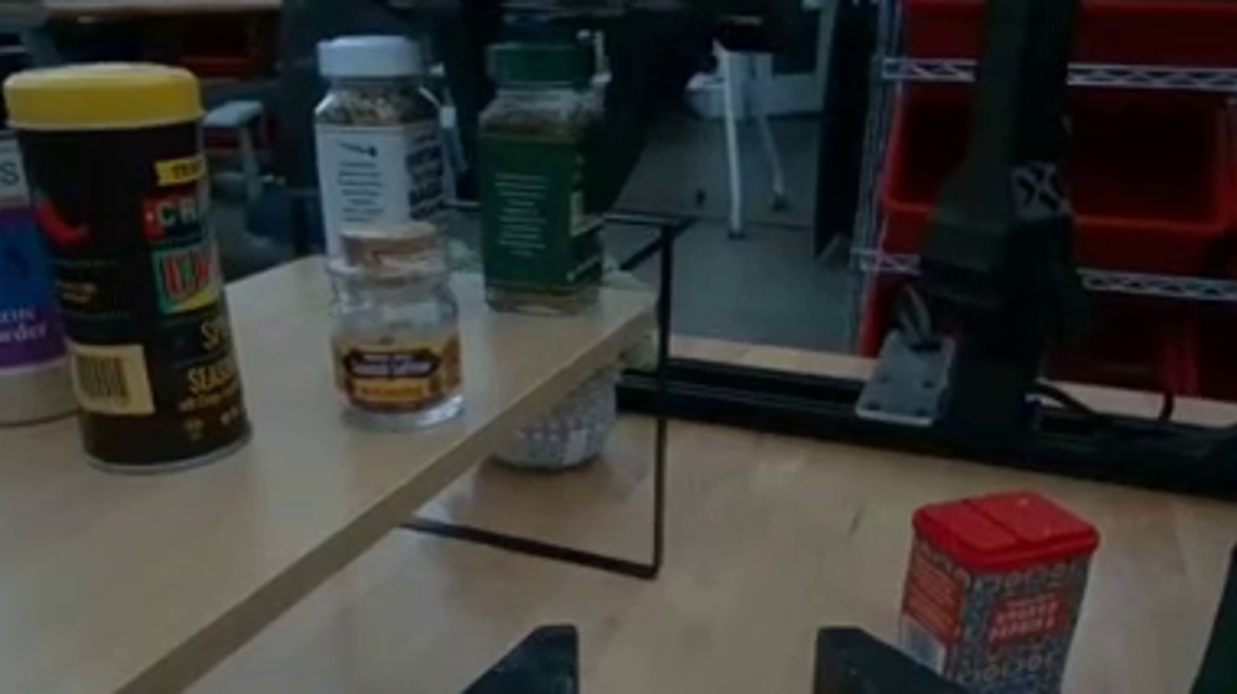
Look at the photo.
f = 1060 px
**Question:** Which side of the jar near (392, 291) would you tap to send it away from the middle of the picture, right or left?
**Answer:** Right.

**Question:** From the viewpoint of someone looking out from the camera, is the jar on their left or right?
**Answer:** Left.

